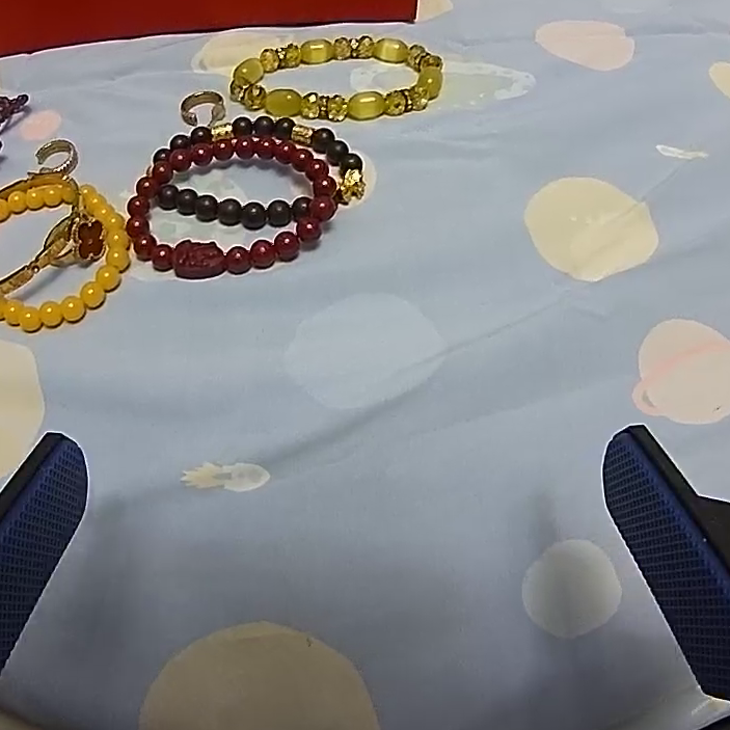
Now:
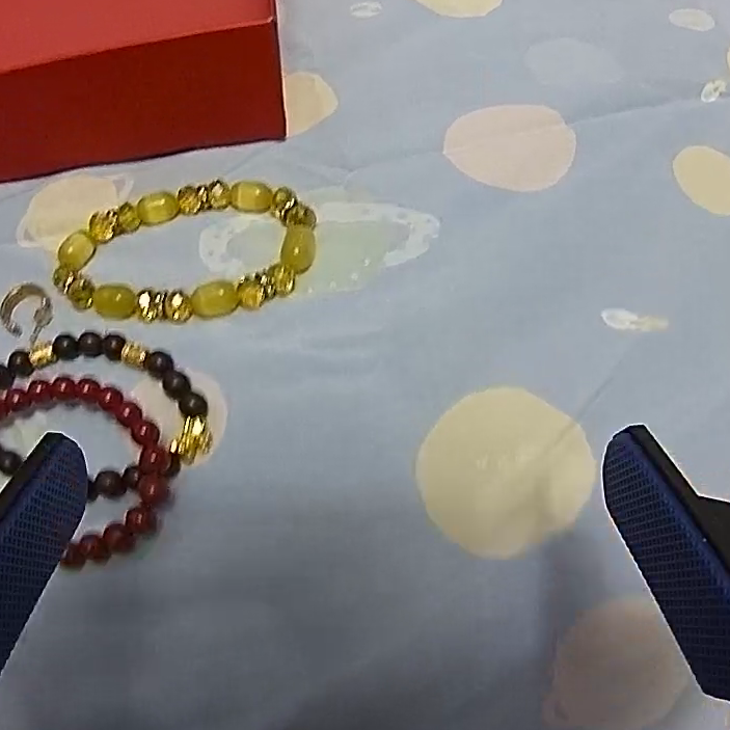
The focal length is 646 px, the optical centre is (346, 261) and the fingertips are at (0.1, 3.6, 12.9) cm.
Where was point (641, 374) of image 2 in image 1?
[688, 183]
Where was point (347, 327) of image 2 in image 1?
[470, 129]
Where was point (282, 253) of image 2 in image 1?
[419, 81]
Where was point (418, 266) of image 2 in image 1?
[521, 101]
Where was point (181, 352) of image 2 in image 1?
[340, 133]
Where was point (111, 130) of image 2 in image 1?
out of view
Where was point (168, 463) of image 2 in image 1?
[333, 195]
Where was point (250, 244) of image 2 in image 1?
[391, 79]
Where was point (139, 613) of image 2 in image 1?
[298, 302]
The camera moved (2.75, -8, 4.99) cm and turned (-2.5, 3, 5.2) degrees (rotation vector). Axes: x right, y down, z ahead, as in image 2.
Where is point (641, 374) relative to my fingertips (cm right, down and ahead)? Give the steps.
In image 1: (688, 183)
Lens distortion: too large to triangulate
Estimated depth ≈ 16.7 cm
Right of the camera ≈ 8.3 cm
Down from the camera ≈ 3.2 cm
Offset = (right, down, depth) - fingertips = (8.3, 3.2, 16.7) - (0.1, 3.6, 12.9) = (8.2, -0.4, 3.8) cm
Between the fingers? no
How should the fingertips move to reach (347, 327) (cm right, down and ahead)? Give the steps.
In image 1: (470, 129)
Lens distortion: small
With the camera's turn undone = (470, 129) rotated by (2.5, -3, -5.2) degrees = (423, 91)
Parallax in y = 91 - 327 = -236 px
Pixels from centre = 91 - 261 = -170 px
Depth = (focal length · move down - pixels from centre · move ahead) / parallax = (646 · (-8) - (-170) · 4.99) / (-236) = (-5168 - (-848.3)) / (-236) = -4319.7 / (-236) = 18.3 cm
Right of the camera = (x - centre x) · depth / focal length = (347 - 346) · 18.3 / 646 = 0.0 cm
Down from the camera = (y - centre y) · depth / focal length = (327 - 261) · 18.3 / 646 = 1.9 cm
Offset = (right, down, depth) - fingertips = (0.0, 1.9, 18.3) - (0.1, 3.6, 12.9) = (-0.1, -1.7, 5.4) cm
Between the fingers? no
